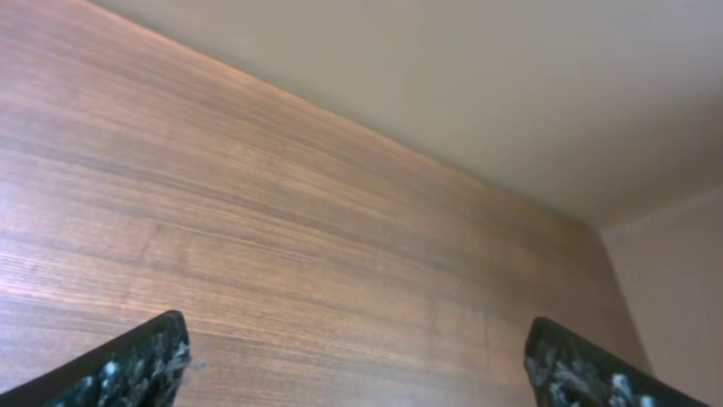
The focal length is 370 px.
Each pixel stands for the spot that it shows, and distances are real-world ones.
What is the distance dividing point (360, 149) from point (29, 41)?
43.5 cm

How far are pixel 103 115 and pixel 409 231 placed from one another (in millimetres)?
430

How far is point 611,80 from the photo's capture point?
565 millimetres

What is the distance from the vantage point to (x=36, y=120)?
37.5cm

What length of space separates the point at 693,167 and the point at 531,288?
1.363 feet

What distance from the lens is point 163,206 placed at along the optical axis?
0.40 m

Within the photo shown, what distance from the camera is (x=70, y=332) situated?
30.9 centimetres

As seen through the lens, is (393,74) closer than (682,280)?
Yes

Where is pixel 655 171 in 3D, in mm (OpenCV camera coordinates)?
(594, -67, 732)

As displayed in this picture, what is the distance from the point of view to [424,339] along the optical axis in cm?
49.4

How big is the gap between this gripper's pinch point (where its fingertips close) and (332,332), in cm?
35.8

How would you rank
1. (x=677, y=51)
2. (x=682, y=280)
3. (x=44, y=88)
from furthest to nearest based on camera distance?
(x=682, y=280), (x=677, y=51), (x=44, y=88)

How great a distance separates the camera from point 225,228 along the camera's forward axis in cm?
42.5

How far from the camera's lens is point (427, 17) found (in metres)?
0.50

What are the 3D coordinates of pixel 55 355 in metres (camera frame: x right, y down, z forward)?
(-0.251, 0.124, 0.297)

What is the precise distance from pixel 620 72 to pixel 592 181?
0.28 metres

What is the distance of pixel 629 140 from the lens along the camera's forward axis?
666mm

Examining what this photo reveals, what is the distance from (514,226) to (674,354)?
410 mm

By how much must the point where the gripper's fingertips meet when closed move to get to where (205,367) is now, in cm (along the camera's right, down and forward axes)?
(-14.9, 12.2, 25.2)

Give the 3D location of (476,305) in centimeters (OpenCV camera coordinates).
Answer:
(18.0, 16.0, 57.7)

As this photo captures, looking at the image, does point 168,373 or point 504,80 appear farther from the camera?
point 504,80

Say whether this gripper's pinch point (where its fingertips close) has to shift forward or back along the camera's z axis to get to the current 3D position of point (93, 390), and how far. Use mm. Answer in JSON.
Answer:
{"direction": "back", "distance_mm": 33}

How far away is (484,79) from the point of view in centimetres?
57.5

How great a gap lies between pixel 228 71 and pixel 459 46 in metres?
0.34

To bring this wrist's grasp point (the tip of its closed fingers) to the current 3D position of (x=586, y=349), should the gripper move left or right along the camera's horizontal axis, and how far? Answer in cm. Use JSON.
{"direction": "right", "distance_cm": 4.7}

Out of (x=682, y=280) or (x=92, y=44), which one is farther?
(x=682, y=280)

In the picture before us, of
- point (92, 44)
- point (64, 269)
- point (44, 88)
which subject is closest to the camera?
point (64, 269)
